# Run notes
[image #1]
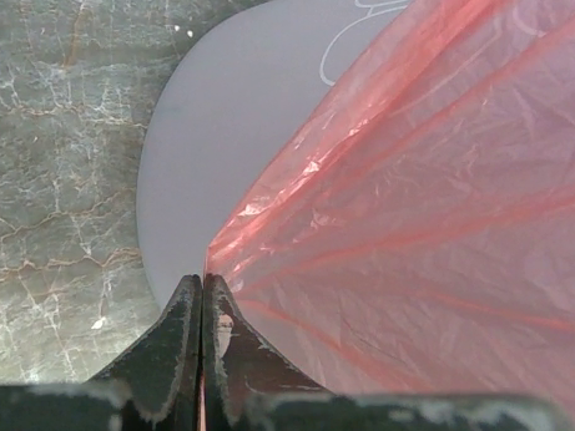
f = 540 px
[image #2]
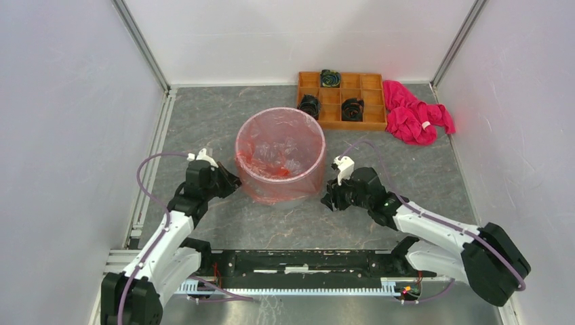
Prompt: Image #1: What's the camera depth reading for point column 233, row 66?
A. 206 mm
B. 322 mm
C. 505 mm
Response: A

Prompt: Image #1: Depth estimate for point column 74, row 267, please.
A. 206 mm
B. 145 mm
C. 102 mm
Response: A

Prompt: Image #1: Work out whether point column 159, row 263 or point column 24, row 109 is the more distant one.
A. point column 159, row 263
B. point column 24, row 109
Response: A

